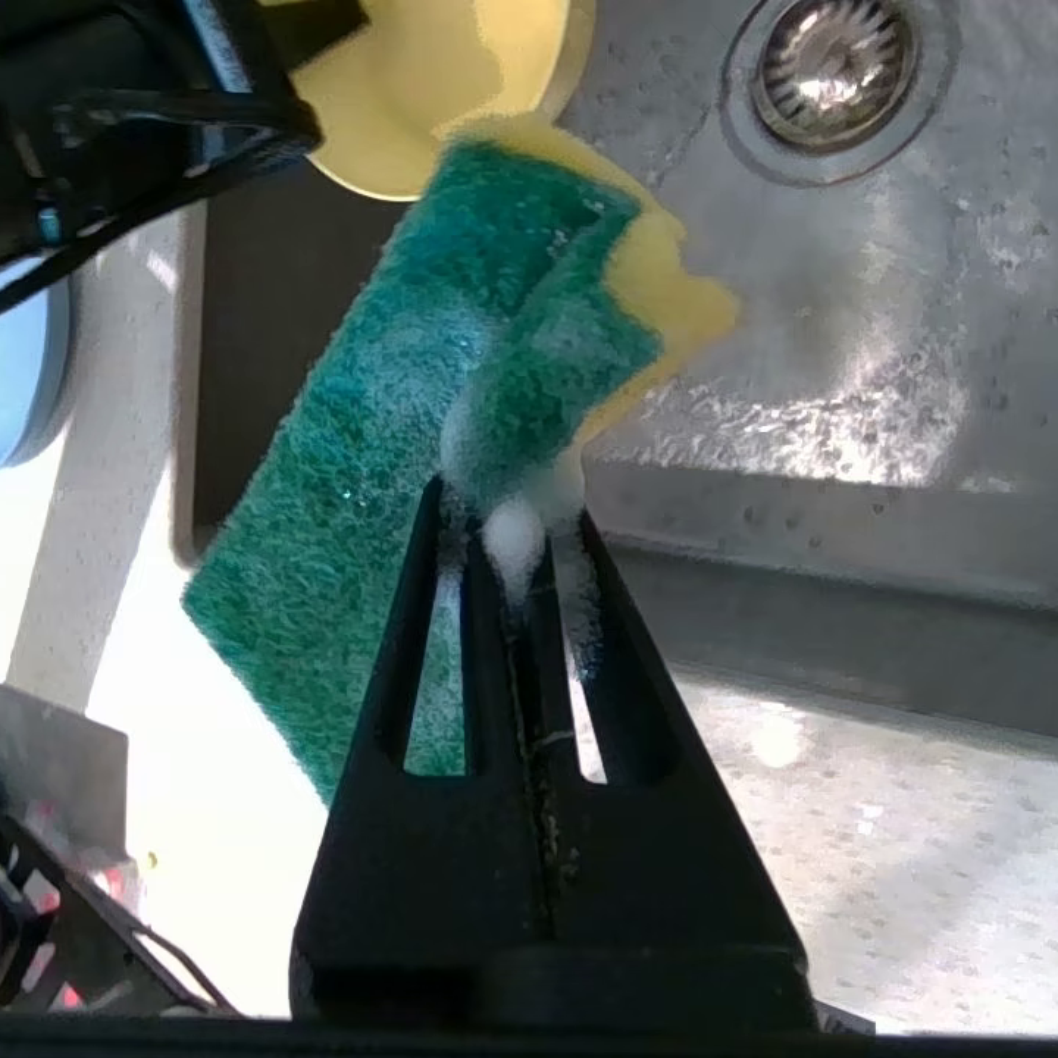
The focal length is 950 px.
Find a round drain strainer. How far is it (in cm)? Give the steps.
Position in the image: (833, 78)
Endpoints: (757, 75), (913, 75)
Apparent size = 913 - 757 = 156 px
True size ≈ 7.4 cm
Depth = focal length · true size / apparent size = 950 · 7.4 / 156 = 45.1 cm
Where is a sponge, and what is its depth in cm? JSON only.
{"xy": [526, 313], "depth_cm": 11.6}
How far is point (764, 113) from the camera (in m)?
0.49
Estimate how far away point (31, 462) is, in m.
0.56
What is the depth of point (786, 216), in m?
0.49
